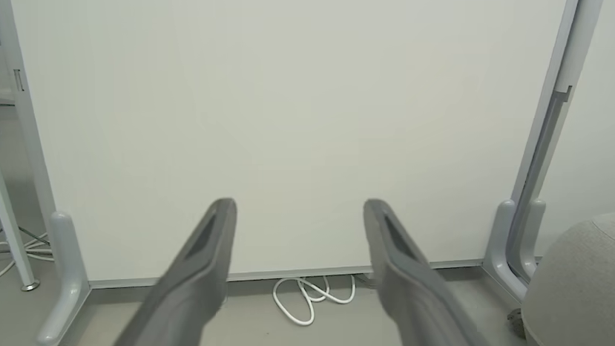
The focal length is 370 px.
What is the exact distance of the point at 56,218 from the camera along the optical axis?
688mm

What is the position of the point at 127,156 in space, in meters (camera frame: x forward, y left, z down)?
(0.670, 0.331, -0.031)

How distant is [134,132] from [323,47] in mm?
372

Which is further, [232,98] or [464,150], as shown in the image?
[464,150]

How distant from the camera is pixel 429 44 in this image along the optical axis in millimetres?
665

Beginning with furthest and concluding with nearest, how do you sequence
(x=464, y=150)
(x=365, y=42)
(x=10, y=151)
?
(x=10, y=151), (x=464, y=150), (x=365, y=42)

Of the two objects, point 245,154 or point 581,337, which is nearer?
point 581,337

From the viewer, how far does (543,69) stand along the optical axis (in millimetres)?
711

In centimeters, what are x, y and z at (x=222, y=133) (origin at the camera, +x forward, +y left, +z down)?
(67.7, 15.7, -7.4)

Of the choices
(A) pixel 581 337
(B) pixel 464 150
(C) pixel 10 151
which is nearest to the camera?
(A) pixel 581 337

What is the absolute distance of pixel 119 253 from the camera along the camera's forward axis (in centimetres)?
74.5

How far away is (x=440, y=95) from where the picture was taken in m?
0.70

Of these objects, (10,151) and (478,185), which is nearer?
(478,185)

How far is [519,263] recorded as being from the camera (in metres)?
0.87

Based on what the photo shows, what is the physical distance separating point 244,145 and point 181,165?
0.12 m

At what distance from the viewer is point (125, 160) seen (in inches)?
26.50

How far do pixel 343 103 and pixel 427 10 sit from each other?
0.711 feet

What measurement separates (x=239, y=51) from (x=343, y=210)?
37.7 cm

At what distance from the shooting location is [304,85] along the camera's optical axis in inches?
26.10

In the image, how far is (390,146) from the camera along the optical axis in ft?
2.40

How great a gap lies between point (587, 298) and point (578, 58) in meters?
0.48

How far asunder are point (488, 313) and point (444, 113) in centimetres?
47.2

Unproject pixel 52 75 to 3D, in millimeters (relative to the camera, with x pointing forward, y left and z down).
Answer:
(602, 425, -163)
